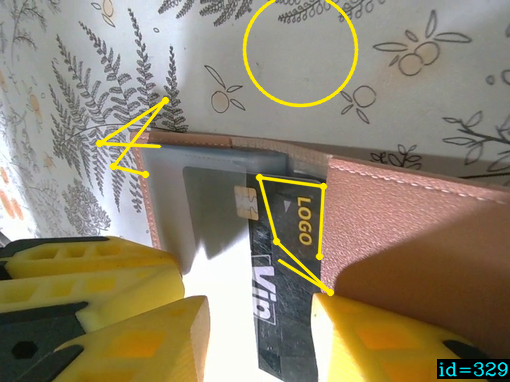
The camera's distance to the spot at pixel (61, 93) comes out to 19 cm.
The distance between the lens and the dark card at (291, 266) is 10 cm.
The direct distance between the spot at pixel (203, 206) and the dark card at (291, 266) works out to 4 cm.
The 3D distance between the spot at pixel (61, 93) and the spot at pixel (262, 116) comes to 15 cm.
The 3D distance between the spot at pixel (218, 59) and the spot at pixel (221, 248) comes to 7 cm.
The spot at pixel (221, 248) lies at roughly 11 cm from the camera.
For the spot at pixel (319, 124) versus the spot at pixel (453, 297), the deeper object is the spot at pixel (319, 124).
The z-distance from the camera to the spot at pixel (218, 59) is 11 cm.
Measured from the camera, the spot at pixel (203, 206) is 11 cm away.
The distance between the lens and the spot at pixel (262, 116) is 10 cm.
